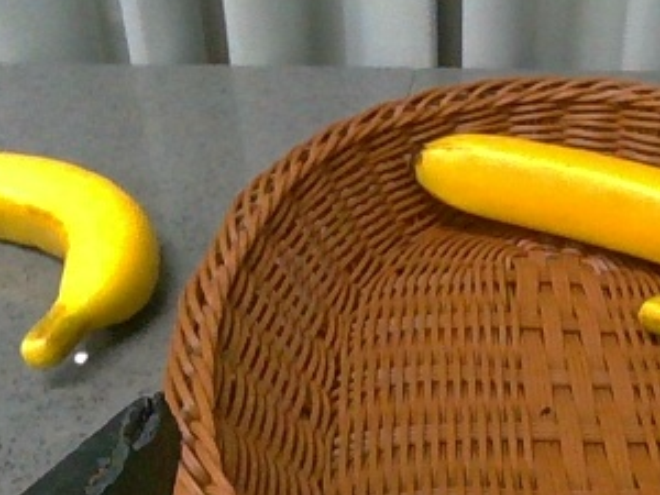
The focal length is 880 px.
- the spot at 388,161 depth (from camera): 16 in
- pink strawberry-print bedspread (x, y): not in this picture
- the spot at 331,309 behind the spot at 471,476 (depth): 3 in
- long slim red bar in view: false
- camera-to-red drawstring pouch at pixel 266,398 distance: not in the image
